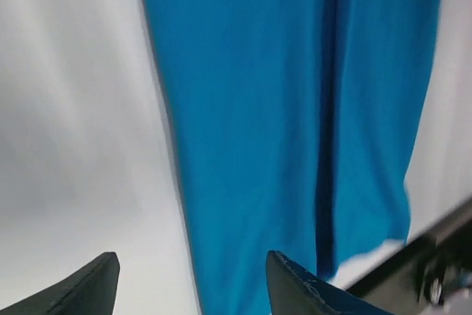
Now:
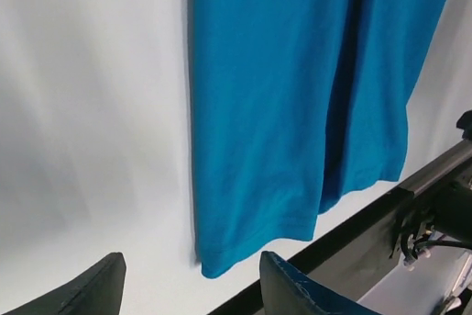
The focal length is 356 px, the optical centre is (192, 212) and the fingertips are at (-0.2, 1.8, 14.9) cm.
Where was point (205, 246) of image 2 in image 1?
out of view
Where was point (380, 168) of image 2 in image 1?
[386, 228]
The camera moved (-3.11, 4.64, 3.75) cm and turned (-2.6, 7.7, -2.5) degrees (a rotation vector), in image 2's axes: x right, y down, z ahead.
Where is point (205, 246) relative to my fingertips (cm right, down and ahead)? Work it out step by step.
In image 1: out of view, so can't triangulate
Depth ≈ 21.2 cm
Right of the camera = (x − centre x) × depth / focal length = (205 − 192) × 21.2 / 356 = 0.8 cm
Down from the camera = (y − centre y) × depth / focal length = (246 − 212) × 21.2 / 356 = 2.0 cm
Offset = (right, down, depth) − fingertips = (0.8, 2.0, 21.2) − (-0.2, 1.8, 14.9) = (1.0, 0.2, 6.3) cm
Would the fingertips close on that exact spot? no
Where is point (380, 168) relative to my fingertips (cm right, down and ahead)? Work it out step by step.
In image 1: (386, 228)
Lens distortion: small
Without the rotation = (386, 228) rotated by (2.6, -7.7, 2.5) degrees = (327, 218)
Parallax in x = 327 − 380 = -53 px
Pixels from centre = 327 − 192 = 135 px
Depth = (focal length × move right − pixels from centre × move ahead) / parallax = (356 × (-3.11) − 135 × 3.75) / (-53) = (-1107.16 − 506.25) / (-53) = -1613.41 / (-53) = 30.4 cm
Right of the camera = (x − centre x) × depth / focal length = (380 − 192) × 30.4 / 356 = 16.1 cm
Down from the camera = (y − centre y) × depth / focal length = (168 − 212) × 30.4 / 356 = -3.8 cm
Offset = (right, down, depth) − fingertips = (16.1, -3.8, 30.4) − (-0.2, 1.8, 14.9) = (16.3, -5.6, 15.5) cm
Would the fingertips close on that exact spot? no
